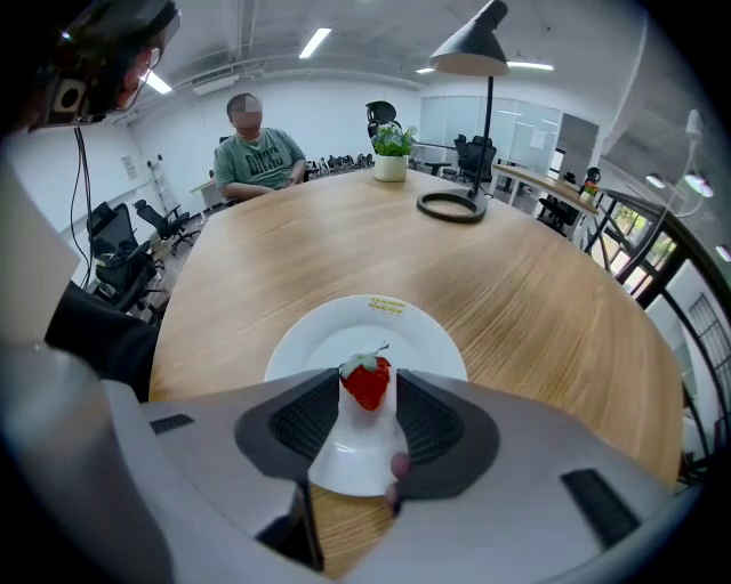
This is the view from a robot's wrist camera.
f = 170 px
**What is the distance between the camera and point [520, 212]?**
Somewhere near 34.7 cm.

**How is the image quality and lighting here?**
The room is brightly lit, and the wide fisheye view is curved, with dark corners and some softness.

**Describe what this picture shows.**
A gripper with dark finger pads is at a strawberry over a white plate on a wooden table, with a lamp, a potted plant and a seated person in a green shirt in an office beyond.

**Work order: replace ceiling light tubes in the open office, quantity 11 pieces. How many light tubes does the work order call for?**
The work order calls for 11 pieces.

**How far from the camera would you say point [227, 335] is?**
I'd say 14.9 cm.

**Check whether point [377, 234] lies at a greater depth than point [327, 277].**
Yes

**The small white plate @ [344, 331] is further than the red strawberry @ [368, 383] by how much?**
Just about 4.8 cm.

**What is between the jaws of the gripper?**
The gripper has a red strawberry between its jaws.

